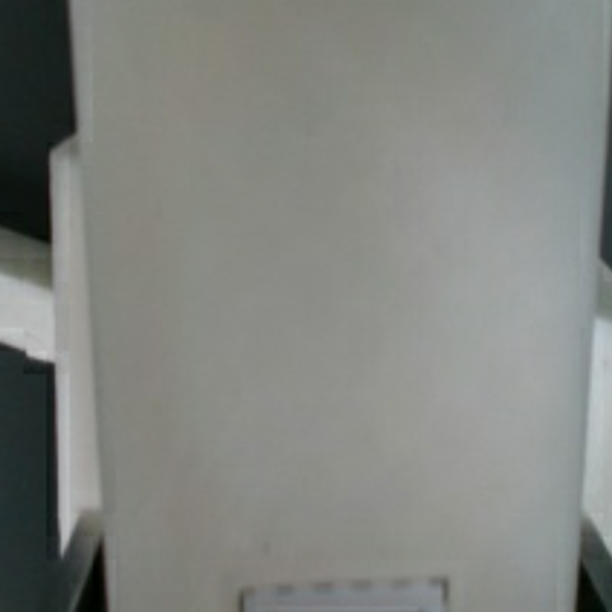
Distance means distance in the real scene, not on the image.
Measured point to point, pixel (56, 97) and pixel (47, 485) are 129 mm apart.
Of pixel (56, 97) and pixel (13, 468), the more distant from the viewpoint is pixel (13, 468).
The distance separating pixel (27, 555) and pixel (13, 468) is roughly 34 mm.
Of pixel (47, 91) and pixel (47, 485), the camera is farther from pixel (47, 485).
